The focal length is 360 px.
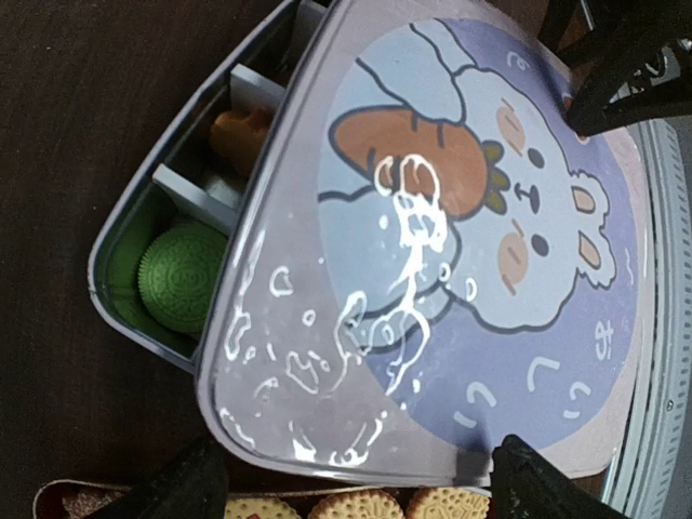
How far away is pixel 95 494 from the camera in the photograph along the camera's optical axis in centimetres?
11.3

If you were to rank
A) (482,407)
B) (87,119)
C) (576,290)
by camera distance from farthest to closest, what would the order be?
(87,119) → (576,290) → (482,407)

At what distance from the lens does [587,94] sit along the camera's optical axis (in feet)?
0.379

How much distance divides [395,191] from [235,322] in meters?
0.051

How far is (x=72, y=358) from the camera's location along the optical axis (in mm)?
128

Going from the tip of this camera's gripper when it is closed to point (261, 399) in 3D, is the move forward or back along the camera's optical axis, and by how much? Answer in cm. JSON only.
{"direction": "back", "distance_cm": 1.9}

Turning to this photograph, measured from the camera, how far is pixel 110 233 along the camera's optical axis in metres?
0.092

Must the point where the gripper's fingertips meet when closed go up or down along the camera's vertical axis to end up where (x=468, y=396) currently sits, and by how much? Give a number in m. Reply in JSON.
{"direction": "up", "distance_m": 0.018}

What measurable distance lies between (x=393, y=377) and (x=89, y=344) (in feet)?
0.445

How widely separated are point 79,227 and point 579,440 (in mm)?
231

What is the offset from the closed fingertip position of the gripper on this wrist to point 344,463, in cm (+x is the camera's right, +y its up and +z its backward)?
(-0.4, 0.7, 1.4)

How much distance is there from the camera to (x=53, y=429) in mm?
120

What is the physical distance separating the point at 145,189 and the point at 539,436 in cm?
15.2

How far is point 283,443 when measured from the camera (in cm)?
7.5

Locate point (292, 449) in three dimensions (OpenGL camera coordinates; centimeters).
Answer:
(-1.4, -4.1, -7.5)

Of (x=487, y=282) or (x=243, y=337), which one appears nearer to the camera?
(x=243, y=337)

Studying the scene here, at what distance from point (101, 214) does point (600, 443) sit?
0.241 metres

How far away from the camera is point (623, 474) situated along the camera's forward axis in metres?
0.208

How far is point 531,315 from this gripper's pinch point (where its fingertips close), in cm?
6.9

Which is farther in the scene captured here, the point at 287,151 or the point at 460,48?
the point at 460,48

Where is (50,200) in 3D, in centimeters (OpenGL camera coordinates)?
(-14.6, 3.3, -13.0)

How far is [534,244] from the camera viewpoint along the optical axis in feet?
0.363

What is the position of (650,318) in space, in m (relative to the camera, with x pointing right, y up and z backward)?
(0.237, -0.038, -0.225)

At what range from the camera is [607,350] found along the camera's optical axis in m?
0.121

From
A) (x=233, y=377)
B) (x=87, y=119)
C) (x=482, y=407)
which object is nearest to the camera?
(x=233, y=377)

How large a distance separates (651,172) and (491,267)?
279 mm
